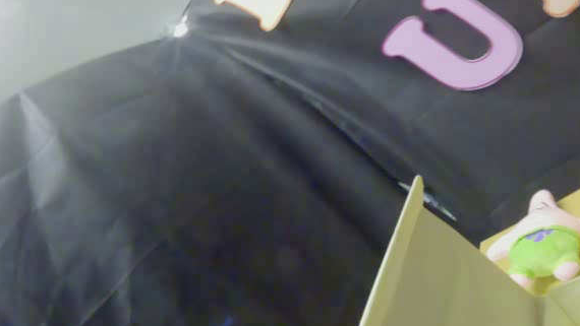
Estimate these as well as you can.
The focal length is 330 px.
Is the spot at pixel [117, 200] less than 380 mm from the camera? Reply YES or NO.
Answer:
NO
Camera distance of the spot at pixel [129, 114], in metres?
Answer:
0.863 m
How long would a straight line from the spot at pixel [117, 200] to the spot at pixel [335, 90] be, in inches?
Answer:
29.3 in
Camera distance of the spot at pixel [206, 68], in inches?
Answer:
43.9 in
